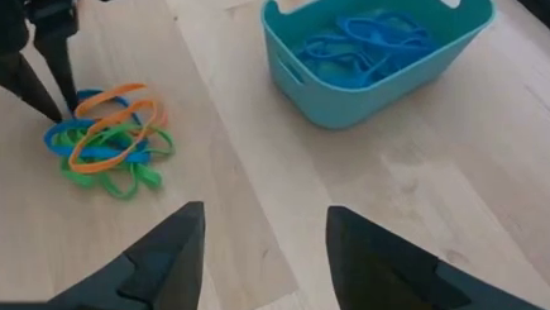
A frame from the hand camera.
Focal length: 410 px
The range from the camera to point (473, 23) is 32 cm.
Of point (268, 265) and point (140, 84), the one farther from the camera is point (140, 84).
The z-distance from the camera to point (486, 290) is 7 cm.
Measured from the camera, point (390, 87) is 28 cm away.
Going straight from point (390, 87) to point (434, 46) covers 9 cm.
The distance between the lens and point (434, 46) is 34 cm.
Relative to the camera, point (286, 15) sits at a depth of 32 cm.
